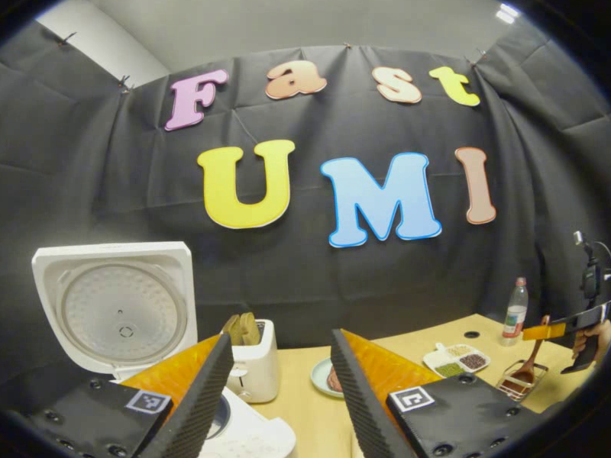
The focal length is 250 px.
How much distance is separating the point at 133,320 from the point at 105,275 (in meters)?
0.097

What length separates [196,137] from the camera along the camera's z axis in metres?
0.825

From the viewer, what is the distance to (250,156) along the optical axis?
2.670 ft

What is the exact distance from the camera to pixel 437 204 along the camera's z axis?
29.48 inches

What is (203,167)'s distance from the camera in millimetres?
804

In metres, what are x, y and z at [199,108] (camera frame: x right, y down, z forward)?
(-0.428, -0.580, 0.839)

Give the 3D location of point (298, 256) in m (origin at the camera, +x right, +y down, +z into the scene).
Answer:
(-0.022, 0.101, 0.771)

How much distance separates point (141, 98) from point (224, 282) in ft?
3.603

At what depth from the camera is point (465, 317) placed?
0.744 metres

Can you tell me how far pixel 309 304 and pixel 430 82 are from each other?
112.3cm

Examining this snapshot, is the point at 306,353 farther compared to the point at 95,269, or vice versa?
the point at 306,353

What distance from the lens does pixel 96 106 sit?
0.671 metres

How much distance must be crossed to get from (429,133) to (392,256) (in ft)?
1.753

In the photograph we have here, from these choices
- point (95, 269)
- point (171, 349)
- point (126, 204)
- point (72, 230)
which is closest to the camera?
point (95, 269)

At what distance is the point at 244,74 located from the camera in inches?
33.93

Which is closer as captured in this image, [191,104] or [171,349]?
[171,349]

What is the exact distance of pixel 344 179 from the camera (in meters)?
0.764
